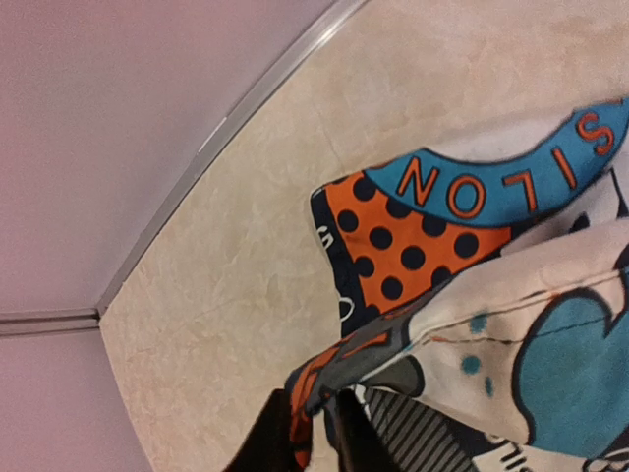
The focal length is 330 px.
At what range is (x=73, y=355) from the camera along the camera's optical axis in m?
0.406

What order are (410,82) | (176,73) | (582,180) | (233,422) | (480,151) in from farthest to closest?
(233,422), (176,73), (410,82), (480,151), (582,180)

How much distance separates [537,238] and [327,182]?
0.408 feet

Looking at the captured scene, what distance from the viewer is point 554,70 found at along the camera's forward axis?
129mm

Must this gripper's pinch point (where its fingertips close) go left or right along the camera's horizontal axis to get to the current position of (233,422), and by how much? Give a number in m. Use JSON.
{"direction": "left", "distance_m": 0.066}

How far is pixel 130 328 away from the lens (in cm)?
35.0

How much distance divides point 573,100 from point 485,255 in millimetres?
94

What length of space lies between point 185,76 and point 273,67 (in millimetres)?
69

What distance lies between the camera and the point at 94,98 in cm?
19.5

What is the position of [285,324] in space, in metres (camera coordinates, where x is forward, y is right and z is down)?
(0.218, -0.018, 0.062)

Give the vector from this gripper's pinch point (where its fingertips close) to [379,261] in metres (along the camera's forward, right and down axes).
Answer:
(0.088, 0.037, -0.036)

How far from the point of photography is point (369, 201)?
0.587 ft

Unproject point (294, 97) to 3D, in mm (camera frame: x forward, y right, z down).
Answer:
(224, -13, -94)

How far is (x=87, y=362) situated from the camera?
418 millimetres

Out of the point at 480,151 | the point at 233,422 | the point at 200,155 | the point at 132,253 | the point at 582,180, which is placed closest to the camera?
the point at 582,180

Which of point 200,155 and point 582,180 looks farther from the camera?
point 200,155

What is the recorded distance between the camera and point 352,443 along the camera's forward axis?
0.209 ft

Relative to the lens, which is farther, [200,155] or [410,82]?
[200,155]

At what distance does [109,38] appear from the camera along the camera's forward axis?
0.164 metres

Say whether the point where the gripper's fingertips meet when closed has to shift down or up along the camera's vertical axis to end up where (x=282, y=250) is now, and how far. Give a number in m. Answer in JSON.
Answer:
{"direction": "up", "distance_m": 0.040}

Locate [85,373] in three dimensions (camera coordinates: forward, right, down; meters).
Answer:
(0.403, -0.351, 0.220)

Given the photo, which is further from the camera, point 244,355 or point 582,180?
point 244,355

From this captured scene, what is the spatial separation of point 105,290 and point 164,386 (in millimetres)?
184

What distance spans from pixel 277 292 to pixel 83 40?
215mm

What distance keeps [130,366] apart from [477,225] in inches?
16.04

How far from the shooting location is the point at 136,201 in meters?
0.308

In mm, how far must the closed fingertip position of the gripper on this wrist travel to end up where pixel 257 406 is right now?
165
